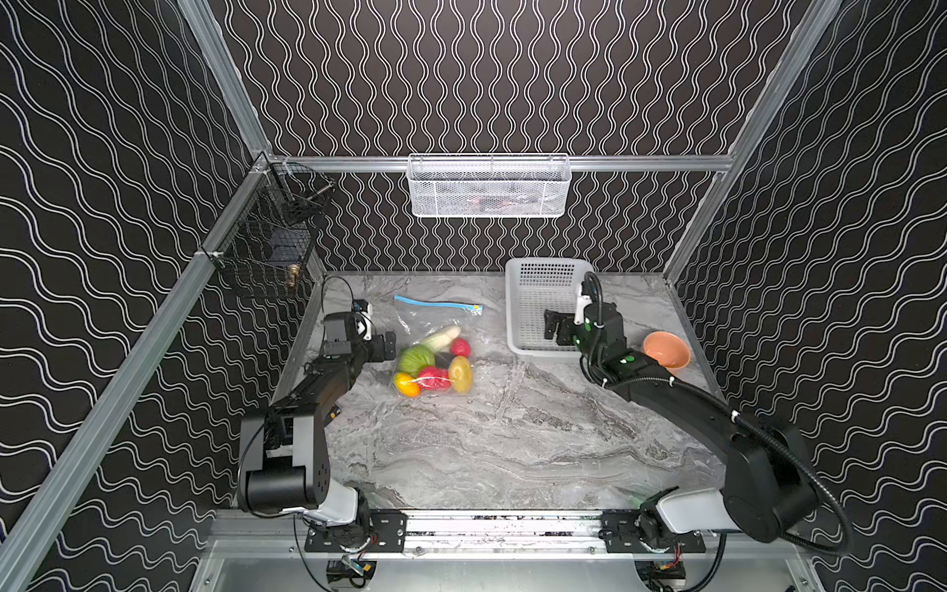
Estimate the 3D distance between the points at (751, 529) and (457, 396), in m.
0.63
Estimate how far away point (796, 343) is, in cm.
75.8
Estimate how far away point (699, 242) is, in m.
1.12
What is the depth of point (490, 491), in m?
0.82
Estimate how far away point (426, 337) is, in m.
1.05
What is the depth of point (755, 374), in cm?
87.7
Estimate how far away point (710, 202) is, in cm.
102.3
